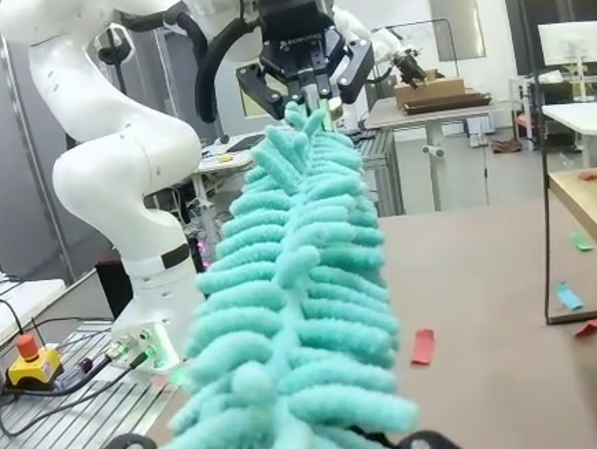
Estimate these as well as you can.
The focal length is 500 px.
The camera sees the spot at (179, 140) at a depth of 30.0 inches.
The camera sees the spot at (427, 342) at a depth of 19.3 inches.
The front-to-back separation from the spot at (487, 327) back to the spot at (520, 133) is 184.0 inches.
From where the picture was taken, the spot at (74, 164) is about 25.8 inches away.
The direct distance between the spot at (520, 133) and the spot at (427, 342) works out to 211.8 inches.
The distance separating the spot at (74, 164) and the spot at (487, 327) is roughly 22.9 inches.
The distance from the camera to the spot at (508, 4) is 216.8 inches.
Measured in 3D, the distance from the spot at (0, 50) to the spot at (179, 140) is 156.1 inches.
